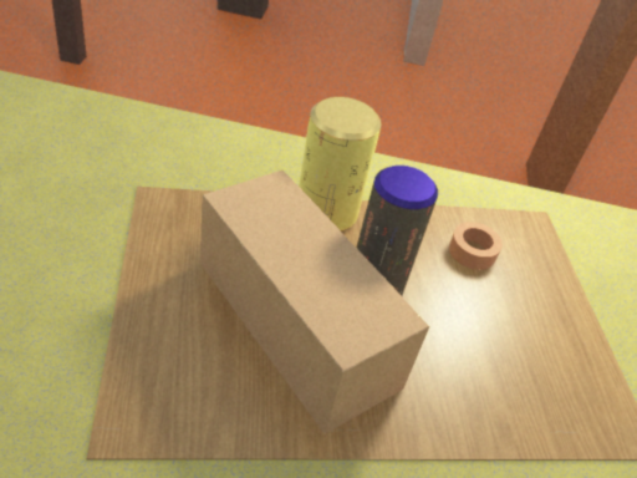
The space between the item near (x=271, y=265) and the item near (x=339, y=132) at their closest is 4 centimeters.
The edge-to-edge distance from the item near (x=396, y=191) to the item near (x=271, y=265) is 2 centimeters.
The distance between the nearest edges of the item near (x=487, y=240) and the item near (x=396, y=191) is 8 centimeters.
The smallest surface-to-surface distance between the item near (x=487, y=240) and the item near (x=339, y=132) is 10 centimeters.
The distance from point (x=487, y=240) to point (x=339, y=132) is 21 centimeters.
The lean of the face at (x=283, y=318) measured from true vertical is 0 degrees.
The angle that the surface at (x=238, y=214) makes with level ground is 0 degrees.
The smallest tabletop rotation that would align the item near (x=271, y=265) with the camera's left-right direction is 55 degrees.
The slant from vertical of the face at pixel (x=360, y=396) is 0 degrees.
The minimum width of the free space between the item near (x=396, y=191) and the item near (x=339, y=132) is 5 centimeters.
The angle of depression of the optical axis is 44 degrees.
